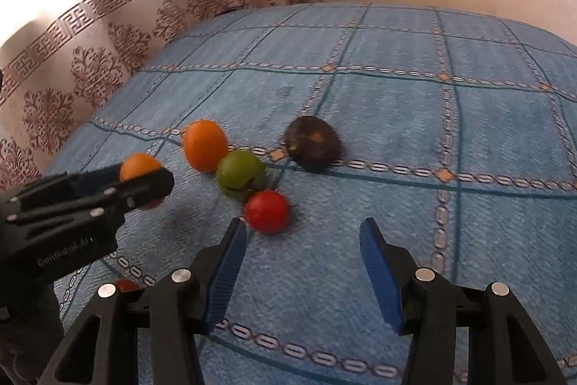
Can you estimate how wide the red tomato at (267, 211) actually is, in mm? 27 millimeters
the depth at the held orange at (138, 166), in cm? 15.4 centimeters
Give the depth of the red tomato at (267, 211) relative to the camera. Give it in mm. 152 millimeters
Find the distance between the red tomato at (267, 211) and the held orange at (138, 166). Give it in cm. 9.3 centimeters
